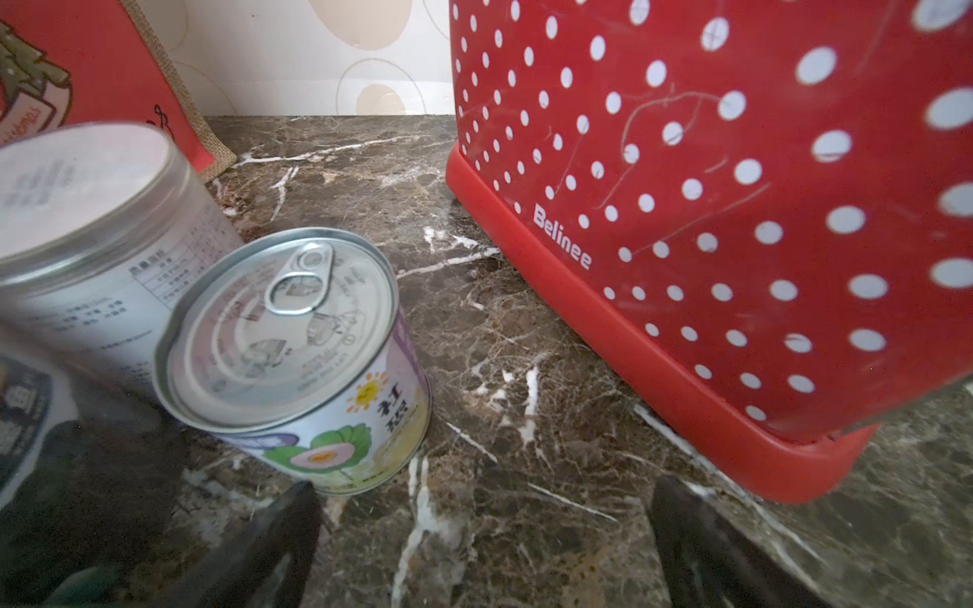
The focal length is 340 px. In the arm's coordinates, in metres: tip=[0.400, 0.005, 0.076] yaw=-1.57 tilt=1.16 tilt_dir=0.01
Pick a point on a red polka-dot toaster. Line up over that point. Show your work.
Red polka-dot toaster: at (711, 165)
Going straight down, the gripper lands at: (487, 534)
Error right in the picture ≈ 0.065 m
Error up in the picture ≈ 0.069 m
Picture right, in the arm's axes = (cos(yaw), sin(yaw)) = (cos(-1.57), sin(-1.57)) = (0.001, -1.000)
Picture up, in the arm's axes = (-sin(yaw), cos(yaw)) = (1.000, 0.001)
Move = error right × picture right + error up × picture up = 0.065 × (0.001, -1.000) + 0.069 × (1.000, 0.001) = (0.069, -0.065) m
New position = tip + move = (0.400, 0.005) + (0.069, -0.065) = (0.469, -0.060) m
Length of the move = √(0.069² + (-0.065)²) = 0.095 m
Lined up before the move (within 0.02 m)? 0.095 ≥ 0.02, so no
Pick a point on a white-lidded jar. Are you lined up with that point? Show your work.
White-lidded jar: at (116, 226)
Going straight down, the gripper lands at: (487, 534)
Error right in the picture ≈ -0.127 m
Error up in the picture ≈ 0.069 m
Picture right, in the arm's axes = (cos(yaw), sin(yaw)) = (cos(-1.57), sin(-1.57)) = (0.001, -1.000)
Picture up, in the arm's axes = (-sin(yaw), cos(yaw)) = (1.000, 0.001)
Move = error right × picture right + error up × picture up = -0.127 × (0.001, -1.000) + 0.069 × (1.000, 0.001) = (0.069, 0.127) m
New position = tip + move = (0.400, 0.005) + (0.069, 0.127) = (0.469, 0.132) m
Length of the move = √(0.069² + 0.127²) = 0.145 m
Lined up (within 0.02 m)? 0.145 ≥ 0.02, so no
